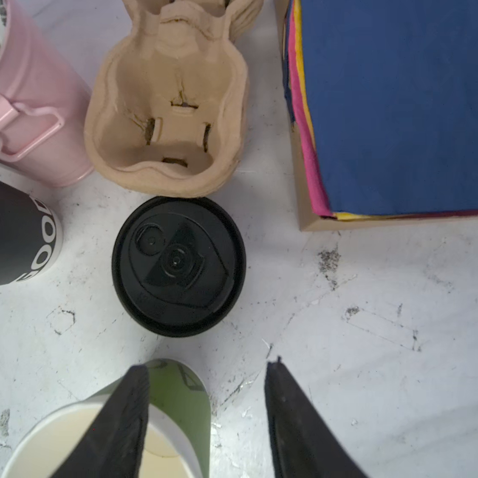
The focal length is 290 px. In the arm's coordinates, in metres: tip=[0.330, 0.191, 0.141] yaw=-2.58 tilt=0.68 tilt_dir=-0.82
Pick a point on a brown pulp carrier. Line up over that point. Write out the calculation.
Brown pulp carrier: at (167, 114)
Spot straight below the gripper: (230, 324)
Gap right in the picture ≈ -0.048 m
Gap up in the picture ≈ 0.155 m
Picture right, in the arm's axes = (cos(yaw), sin(yaw)) = (cos(-2.58), sin(-2.58)) = (-0.846, -0.533)
Picture up, in the arm's axes = (-sin(yaw), cos(yaw)) = (0.533, -0.846)
Move = gap right * picture right + gap up * picture up = -0.048 * (-0.846, -0.533) + 0.155 * (0.533, -0.846) = (0.123, -0.106) m
Goal = tip + move = (0.330, 0.191) + (0.123, -0.106) = (0.453, 0.085) m
Distance to move = sqrt(0.123^2 + (-0.106)^2) = 0.162 m
Lined up already (within 0.02 m)? 0.162 >= 0.02, so no
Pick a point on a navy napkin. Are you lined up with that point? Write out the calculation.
Navy napkin: at (454, 87)
Spot straight below the gripper: (230, 324)
Gap right in the picture ≈ 0.141 m
Gap up in the picture ≈ 0.138 m
Picture right, in the arm's axes = (cos(yaw), sin(yaw)) = (cos(-2.58), sin(-2.58)) = (-0.846, -0.533)
Picture up, in the arm's axes = (-sin(yaw), cos(yaw)) = (0.533, -0.846)
Move = gap right * picture right + gap up * picture up = 0.141 * (-0.846, -0.533) + 0.138 * (0.533, -0.846) = (-0.046, -0.192) m
Goal = tip + move = (0.330, 0.191) + (-0.046, -0.192) = (0.284, -0.001) m
Distance to move = sqrt((-0.046)^2 + (-0.192)^2) = 0.197 m
Lined up (within 0.02 m)? 0.197 >= 0.02, so no
